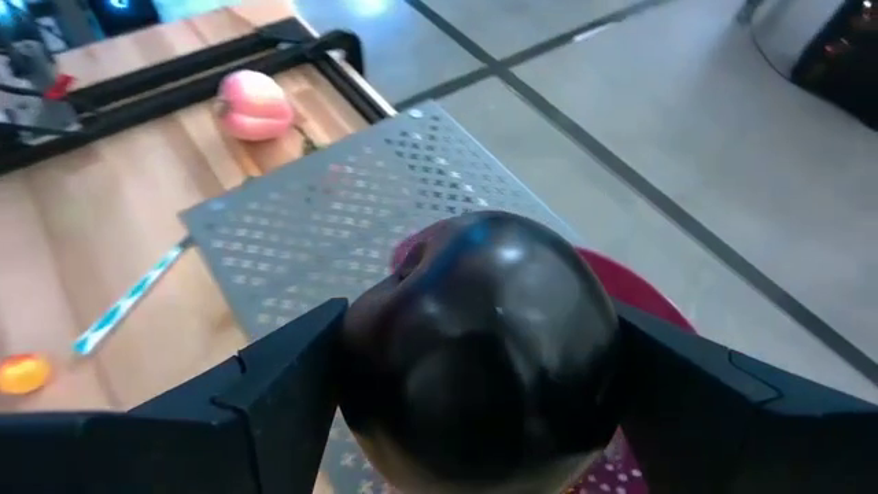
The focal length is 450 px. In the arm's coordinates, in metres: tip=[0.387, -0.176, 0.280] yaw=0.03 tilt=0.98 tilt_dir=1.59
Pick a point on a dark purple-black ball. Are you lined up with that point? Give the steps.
Dark purple-black ball: at (472, 349)
Spot straight below the gripper: (481, 321)
Gap right in the picture: about -0.006 m
Gap up in the picture: about -0.019 m
Picture right, in the arm's axes = (cos(yaw), sin(yaw)) = (cos(0.03), sin(0.03)) = (1.000, 0.030)
Picture up, in the arm's axes = (-sin(yaw), cos(yaw)) = (-0.030, 1.000)
Move = gap right * picture right + gap up * picture up = -0.006 * (1.000, 0.030) + (-0.019) * (-0.030, 1.000) = (-0.005, -0.019) m
Target = tip + move = (0.387, -0.176) + (-0.005, -0.019) = (0.382, -0.195) m
Length of the move = sqrt((-0.005)^2 + (-0.019)^2) = 0.01965 m
Lined up (within 0.02 m)? 0.01965 < 0.02, so yes
